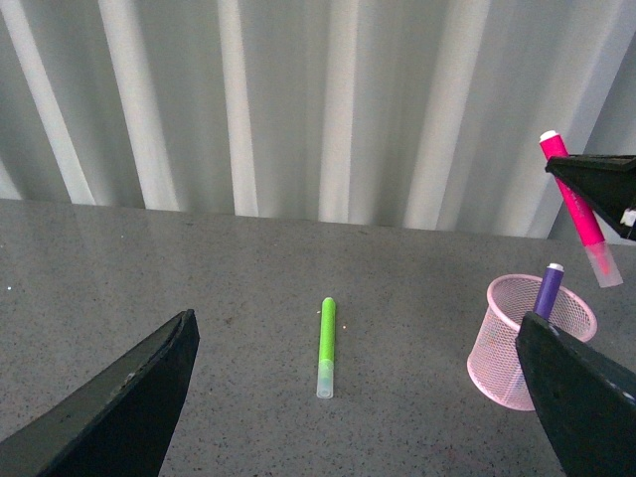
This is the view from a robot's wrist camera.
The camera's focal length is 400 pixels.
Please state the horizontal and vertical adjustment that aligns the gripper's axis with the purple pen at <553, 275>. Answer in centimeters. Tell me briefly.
Shift 21.1 centimetres to the right and 14.0 centimetres down.
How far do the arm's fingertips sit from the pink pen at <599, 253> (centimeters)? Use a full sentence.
The gap between the jaw tips and the pink pen at <599, 253> is about 26.1 centimetres.
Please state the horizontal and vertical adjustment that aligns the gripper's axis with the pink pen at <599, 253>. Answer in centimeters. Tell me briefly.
You'd move 19.1 centimetres to the right and 7.6 centimetres down.
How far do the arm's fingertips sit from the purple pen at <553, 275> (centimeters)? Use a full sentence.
The gap between the jaw tips and the purple pen at <553, 275> is about 33.9 centimetres.
